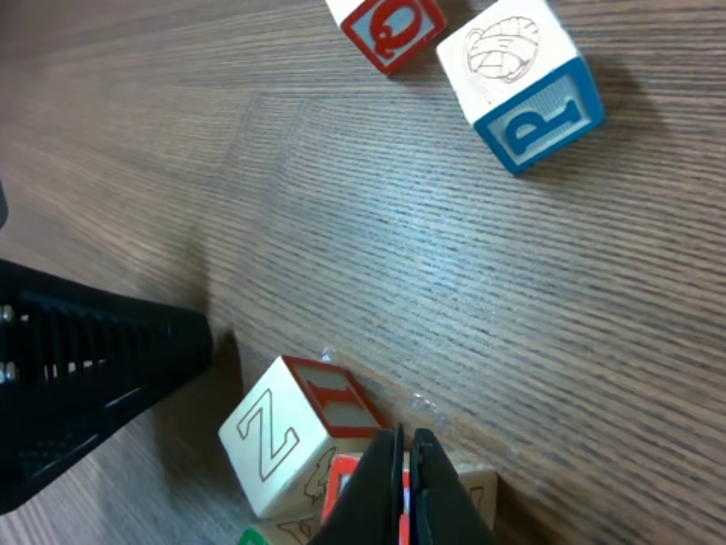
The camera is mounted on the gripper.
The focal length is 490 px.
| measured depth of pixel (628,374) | 108 mm. |
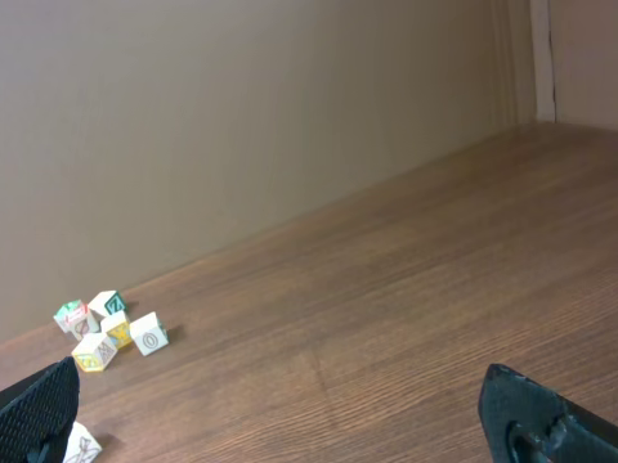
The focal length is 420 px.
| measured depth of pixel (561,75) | 637 mm. |
